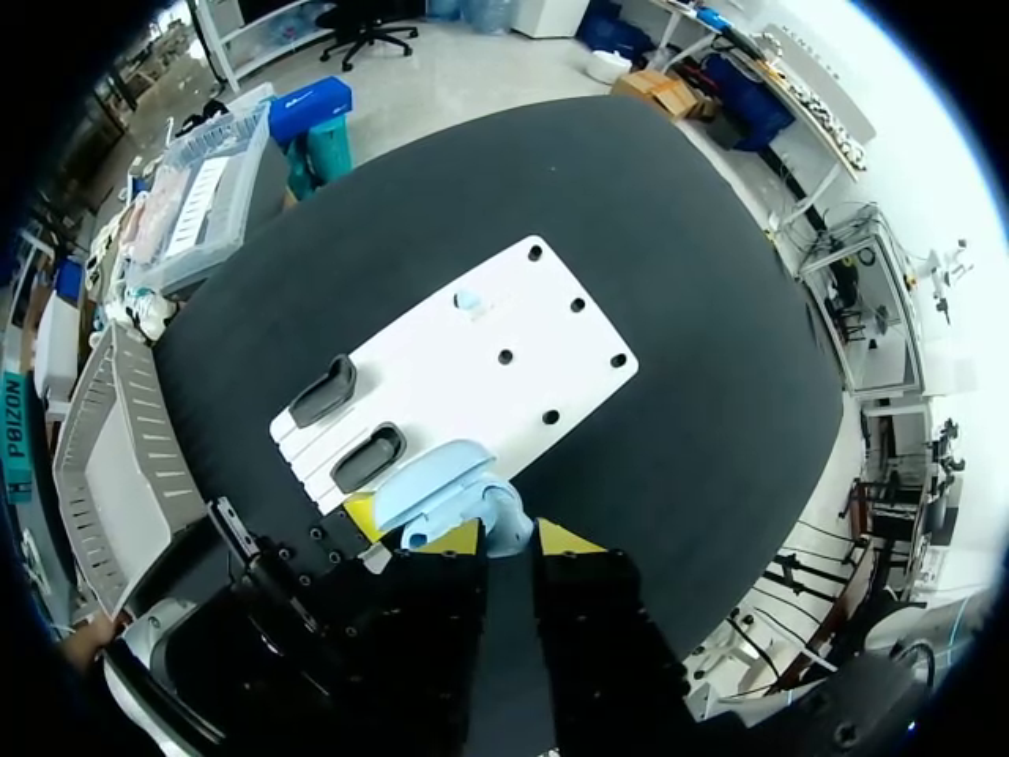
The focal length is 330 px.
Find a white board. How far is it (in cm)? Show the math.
Pixel: (435, 377)
Endpoints: (396, 320), (509, 477)
Span in pixels = sqrt((509 - 396)^2 + (477 - 320)^2) = 193 px
Real span ≈ 15.8 cm
Depth = focal length * real span / span in pixels = 330 * 15.8 / 193 = 27.0 cm
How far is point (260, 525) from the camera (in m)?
0.225
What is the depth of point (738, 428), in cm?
31.6
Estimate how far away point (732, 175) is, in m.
1.401
